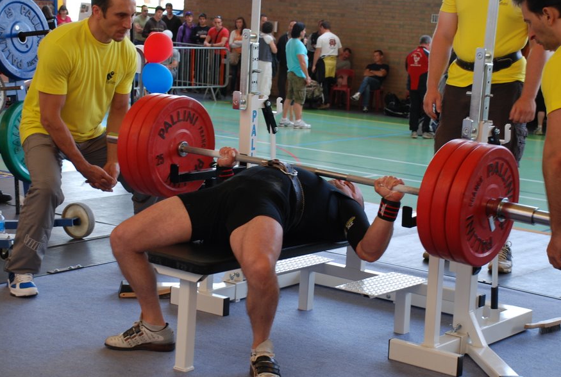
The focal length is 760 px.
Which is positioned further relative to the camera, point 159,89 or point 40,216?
point 159,89

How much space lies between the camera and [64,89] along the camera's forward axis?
3530 mm

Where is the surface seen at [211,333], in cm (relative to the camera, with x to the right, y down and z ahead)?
(-28, 60, 316)

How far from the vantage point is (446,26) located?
3.60 meters

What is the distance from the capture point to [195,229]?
2.85 metres

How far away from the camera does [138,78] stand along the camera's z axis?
7.00 m

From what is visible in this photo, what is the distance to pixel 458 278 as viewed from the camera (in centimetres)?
297

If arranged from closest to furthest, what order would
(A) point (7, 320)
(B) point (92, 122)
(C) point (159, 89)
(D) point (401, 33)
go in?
(A) point (7, 320)
(B) point (92, 122)
(C) point (159, 89)
(D) point (401, 33)

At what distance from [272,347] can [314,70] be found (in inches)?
421

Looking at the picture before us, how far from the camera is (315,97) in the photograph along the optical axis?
13.1m

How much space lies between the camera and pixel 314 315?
3.46m

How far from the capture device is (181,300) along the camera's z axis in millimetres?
2740

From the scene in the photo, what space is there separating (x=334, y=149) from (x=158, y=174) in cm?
534

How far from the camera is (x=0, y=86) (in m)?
4.70

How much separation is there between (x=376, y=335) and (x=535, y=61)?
1.34 meters

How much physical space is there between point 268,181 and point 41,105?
1.26 meters

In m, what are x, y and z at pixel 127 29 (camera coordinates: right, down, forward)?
(-0.71, -0.74, 3.58)

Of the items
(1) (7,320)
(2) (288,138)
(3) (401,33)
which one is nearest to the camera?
(1) (7,320)

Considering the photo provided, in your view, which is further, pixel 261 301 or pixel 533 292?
pixel 533 292

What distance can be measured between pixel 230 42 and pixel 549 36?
11.7 meters

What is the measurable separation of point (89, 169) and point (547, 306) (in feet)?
7.49

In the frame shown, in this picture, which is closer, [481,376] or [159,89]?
[481,376]

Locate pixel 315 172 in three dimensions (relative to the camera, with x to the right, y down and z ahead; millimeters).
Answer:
(144, -68, 3178)
